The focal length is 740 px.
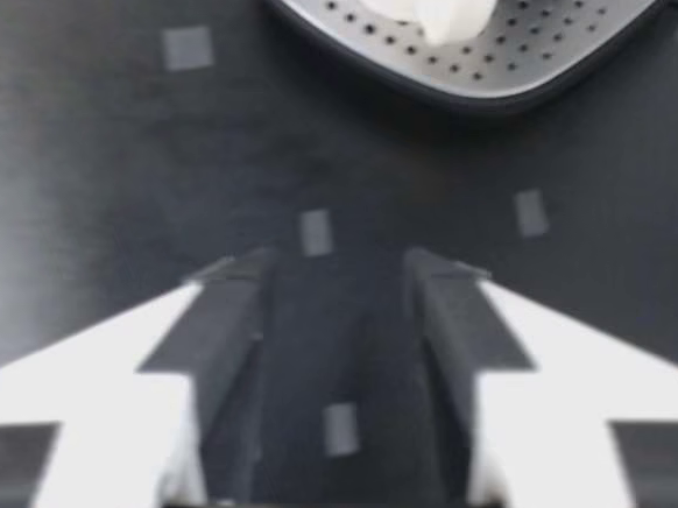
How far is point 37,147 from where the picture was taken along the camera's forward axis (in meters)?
0.31

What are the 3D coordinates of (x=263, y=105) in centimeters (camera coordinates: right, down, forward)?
(-3.2, -6.3, 31.8)

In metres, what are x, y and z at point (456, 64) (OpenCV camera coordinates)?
(0.045, -0.072, 0.286)

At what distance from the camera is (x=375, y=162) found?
12.27 inches

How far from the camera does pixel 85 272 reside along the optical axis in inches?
11.92

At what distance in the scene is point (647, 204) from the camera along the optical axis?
0.31 m

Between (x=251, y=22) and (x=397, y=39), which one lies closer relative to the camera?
(x=397, y=39)

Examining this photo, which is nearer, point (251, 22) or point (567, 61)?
point (567, 61)

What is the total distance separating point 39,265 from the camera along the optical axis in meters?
0.30

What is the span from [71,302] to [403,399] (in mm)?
139

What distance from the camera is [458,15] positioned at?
0.803ft

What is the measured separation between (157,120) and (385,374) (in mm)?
143

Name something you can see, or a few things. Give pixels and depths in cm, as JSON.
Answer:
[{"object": "tray", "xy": [524, 39], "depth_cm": 28.8}]

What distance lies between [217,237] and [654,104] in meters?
0.19

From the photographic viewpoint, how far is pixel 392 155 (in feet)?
1.02

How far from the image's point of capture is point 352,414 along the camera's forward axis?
28.9 centimetres

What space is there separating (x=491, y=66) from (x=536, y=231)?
69mm
